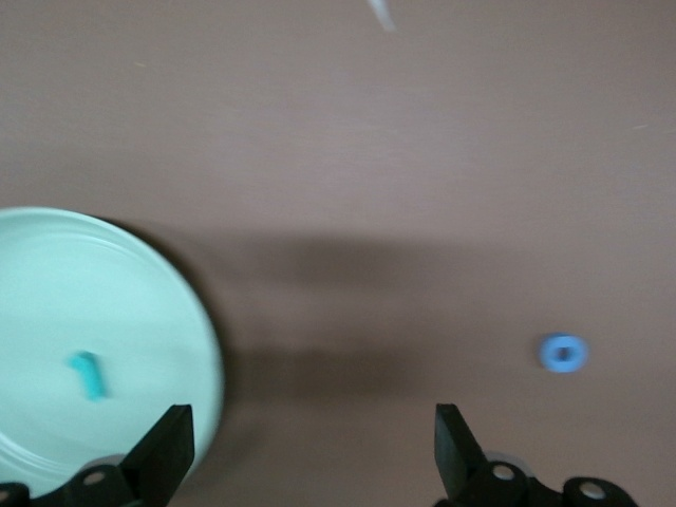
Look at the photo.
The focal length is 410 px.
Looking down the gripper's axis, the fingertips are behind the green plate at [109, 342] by 9.9 centimetres.
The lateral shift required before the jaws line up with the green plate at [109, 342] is 14.0 centimetres left.
